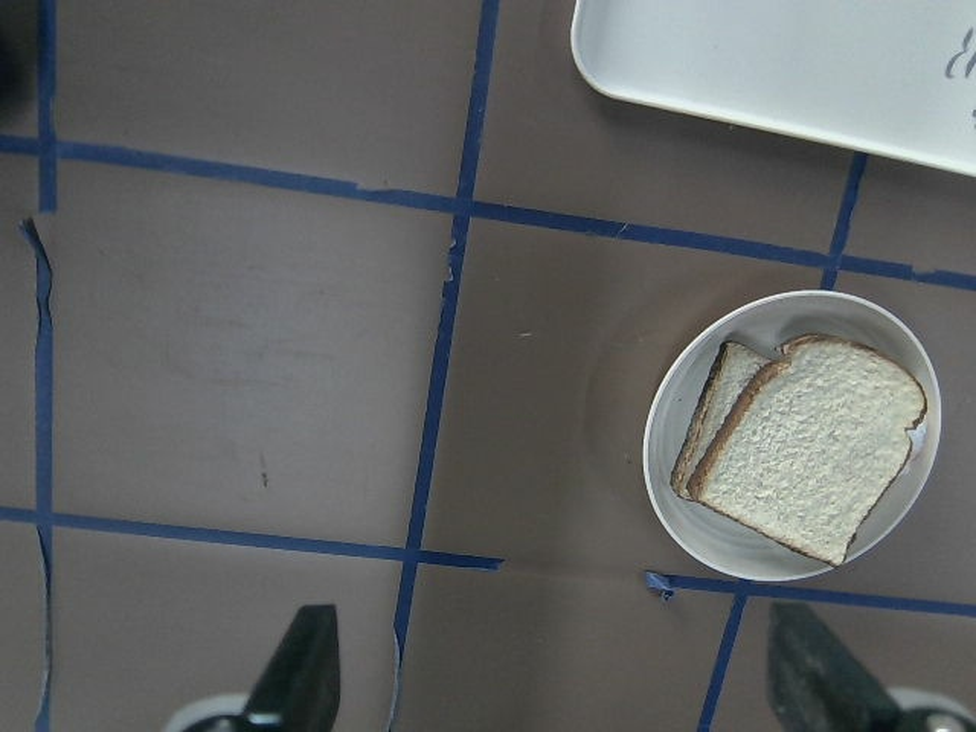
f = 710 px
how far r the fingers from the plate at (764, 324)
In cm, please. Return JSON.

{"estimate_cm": 35.1}

